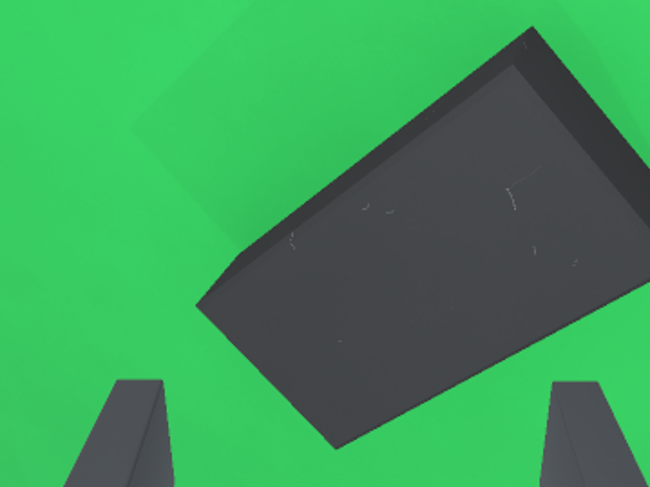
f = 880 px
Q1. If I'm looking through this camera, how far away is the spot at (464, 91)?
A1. 167 mm

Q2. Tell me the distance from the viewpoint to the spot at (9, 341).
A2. 276 mm

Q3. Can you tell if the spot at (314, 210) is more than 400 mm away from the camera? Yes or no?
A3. no

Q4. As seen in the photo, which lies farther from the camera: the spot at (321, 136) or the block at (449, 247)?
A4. the spot at (321, 136)

